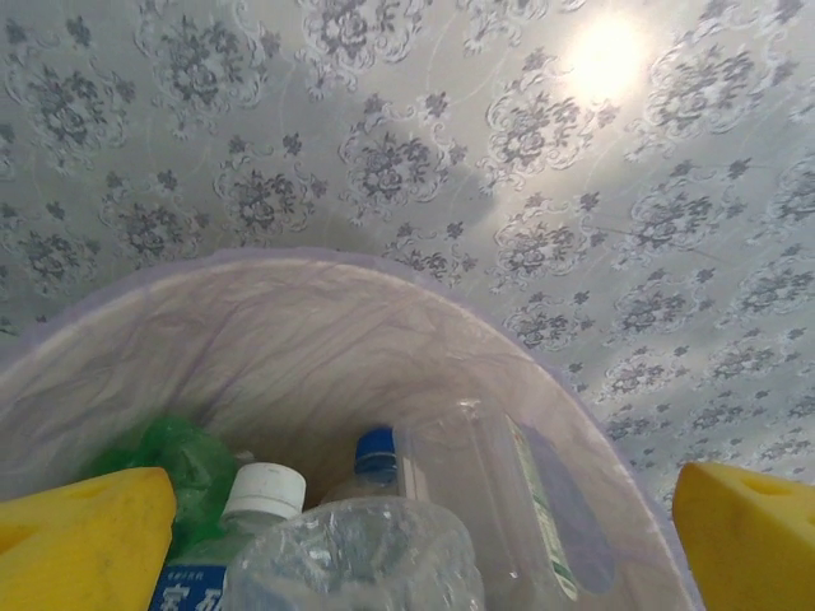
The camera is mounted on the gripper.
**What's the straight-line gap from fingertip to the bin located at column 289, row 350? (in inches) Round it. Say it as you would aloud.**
Six inches

